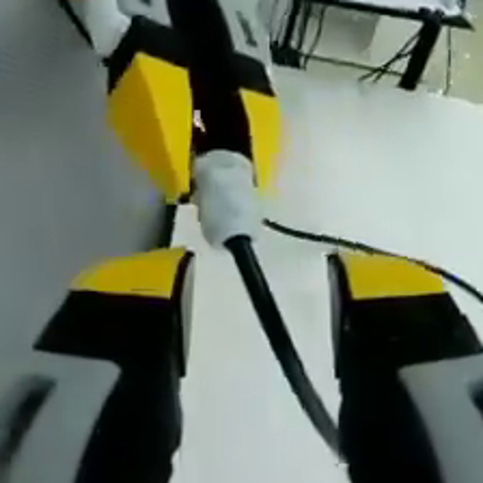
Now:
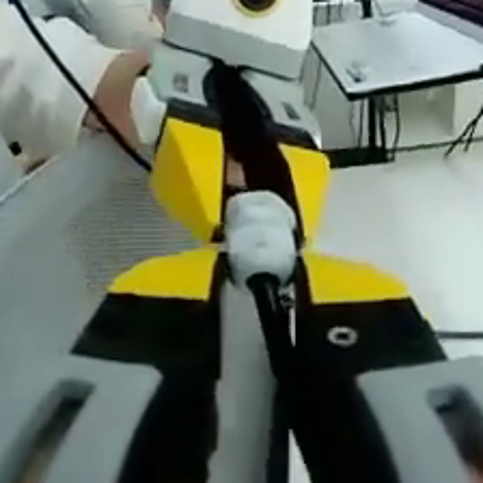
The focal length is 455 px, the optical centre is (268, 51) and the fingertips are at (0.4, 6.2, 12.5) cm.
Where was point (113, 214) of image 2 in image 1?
[28, 61]
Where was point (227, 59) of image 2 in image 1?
out of view
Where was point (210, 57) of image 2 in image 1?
out of view
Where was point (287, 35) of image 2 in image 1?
out of view
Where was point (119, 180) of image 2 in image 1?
[44, 26]
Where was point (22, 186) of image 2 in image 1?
out of view
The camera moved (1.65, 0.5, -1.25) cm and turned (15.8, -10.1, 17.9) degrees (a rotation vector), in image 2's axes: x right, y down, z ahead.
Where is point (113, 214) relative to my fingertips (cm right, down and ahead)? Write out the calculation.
In image 1: (28, 61)
Lens distortion: too large to triangulate
Estimated depth ≈ 27.2 cm
Right of the camera ≈ -10.2 cm
Down from the camera ≈ 10.7 cm
From the fingertips = (right, down, depth) - fingertips = (-10.2, 10.7, 27.2) - (0.4, 6.2, 12.5) = (-10.6, 4.5, 14.7) cm
Between the fingers? no
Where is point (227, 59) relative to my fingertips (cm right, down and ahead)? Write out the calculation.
In image 1: out of view, so can't triangulate
Estimated depth ≈ 24.1 cm
Right of the camera = (x - centre x) × depth / focal length = (227 - 268) × 24.1 / 455 = -2.2 cm
Down from the camera = (y - centre y) × depth / focal length = (59 - 51) × 24.1 / 455 = 0.4 cm
From the fingertips = (right, down, depth) - fingertips = (-2.2, 0.4, 24.1) - (0.4, 6.2, 12.5) = (-2.6, -5.8, 11.6) cm
Between the fingers? no
